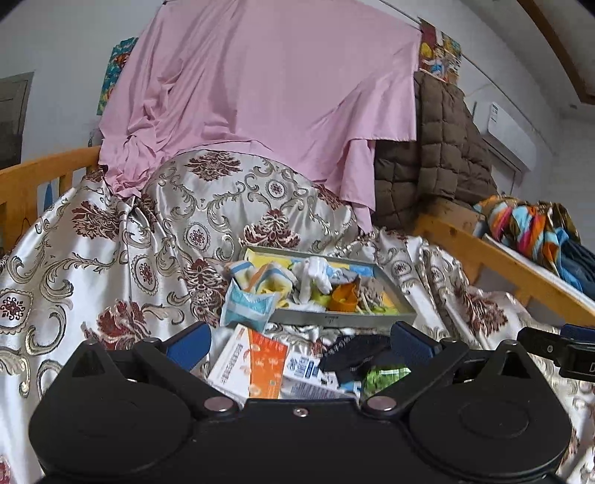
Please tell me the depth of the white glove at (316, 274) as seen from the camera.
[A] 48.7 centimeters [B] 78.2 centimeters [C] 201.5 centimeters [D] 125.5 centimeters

A

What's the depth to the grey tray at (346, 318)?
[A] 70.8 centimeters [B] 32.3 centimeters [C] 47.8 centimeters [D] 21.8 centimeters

C

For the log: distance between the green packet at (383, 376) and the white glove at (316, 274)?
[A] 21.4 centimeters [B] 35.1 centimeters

A

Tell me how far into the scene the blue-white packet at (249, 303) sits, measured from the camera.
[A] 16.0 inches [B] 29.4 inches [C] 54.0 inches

A

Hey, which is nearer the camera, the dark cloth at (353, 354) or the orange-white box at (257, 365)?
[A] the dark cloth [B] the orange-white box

B

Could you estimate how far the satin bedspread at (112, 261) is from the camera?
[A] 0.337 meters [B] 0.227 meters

A

